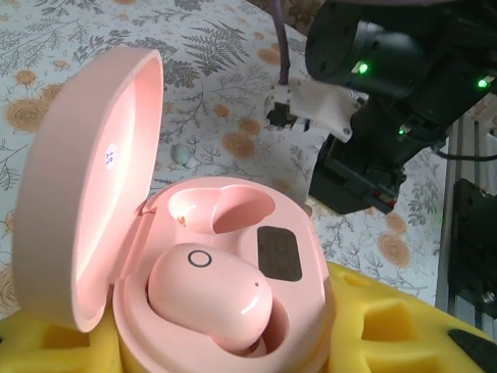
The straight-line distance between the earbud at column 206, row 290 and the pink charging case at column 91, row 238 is 0.9 inches.
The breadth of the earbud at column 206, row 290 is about 0.5 inches.
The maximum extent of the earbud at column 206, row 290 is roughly 0.8 inches.
